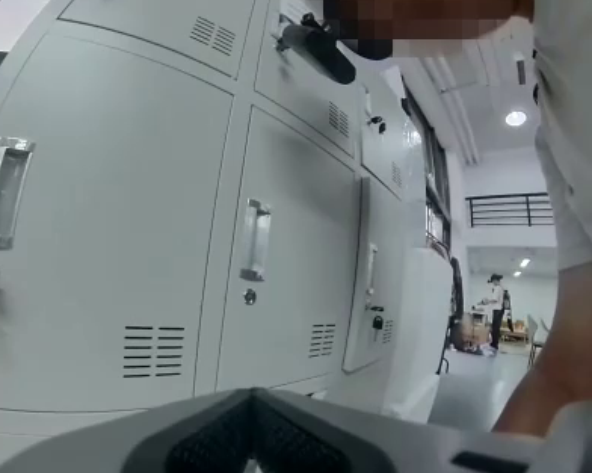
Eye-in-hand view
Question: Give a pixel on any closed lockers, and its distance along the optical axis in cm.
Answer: 107,242, 17.4 centimeters

